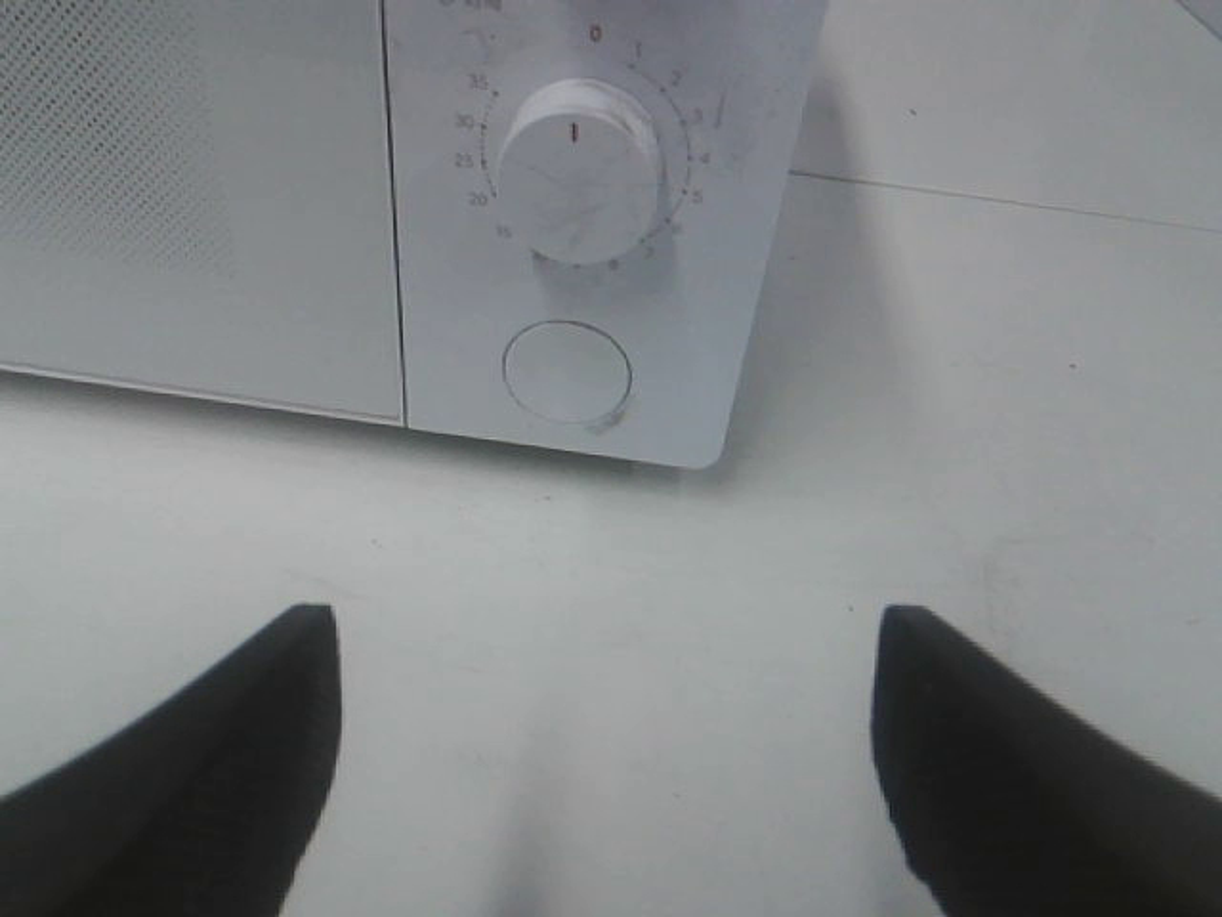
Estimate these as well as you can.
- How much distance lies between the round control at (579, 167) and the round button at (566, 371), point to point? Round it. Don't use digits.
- three inches
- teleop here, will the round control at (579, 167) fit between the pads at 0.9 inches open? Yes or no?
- no
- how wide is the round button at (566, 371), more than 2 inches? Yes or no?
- no
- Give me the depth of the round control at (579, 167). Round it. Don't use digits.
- eight inches
